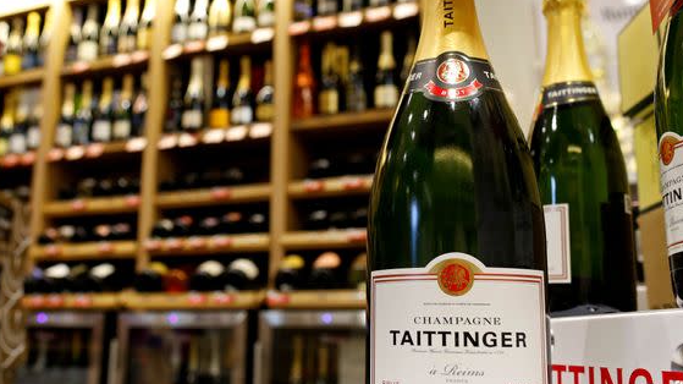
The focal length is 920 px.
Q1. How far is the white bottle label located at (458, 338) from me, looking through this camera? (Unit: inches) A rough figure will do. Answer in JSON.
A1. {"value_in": 22}

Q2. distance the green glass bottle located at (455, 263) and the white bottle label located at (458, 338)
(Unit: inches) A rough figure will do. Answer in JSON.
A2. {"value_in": 2}

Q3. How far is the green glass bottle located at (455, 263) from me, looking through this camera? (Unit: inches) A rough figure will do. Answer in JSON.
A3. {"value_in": 23}

